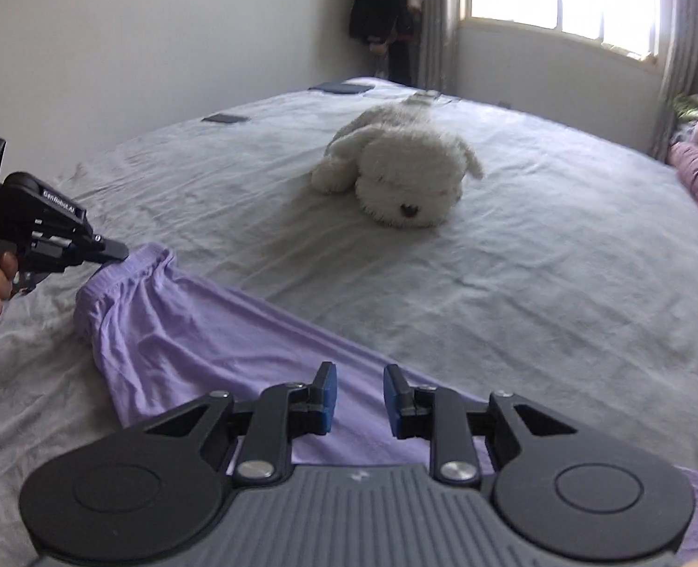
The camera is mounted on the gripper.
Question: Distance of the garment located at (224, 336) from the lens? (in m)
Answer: 0.251 metres

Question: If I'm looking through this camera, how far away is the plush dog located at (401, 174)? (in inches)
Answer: 14.2 inches

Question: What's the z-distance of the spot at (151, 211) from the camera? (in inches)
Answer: 17.5 inches

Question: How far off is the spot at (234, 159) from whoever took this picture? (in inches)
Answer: 24.1 inches

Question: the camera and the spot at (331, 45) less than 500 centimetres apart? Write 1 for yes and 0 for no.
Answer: 1

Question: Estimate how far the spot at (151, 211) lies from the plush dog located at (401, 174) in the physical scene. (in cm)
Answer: 35.8 centimetres

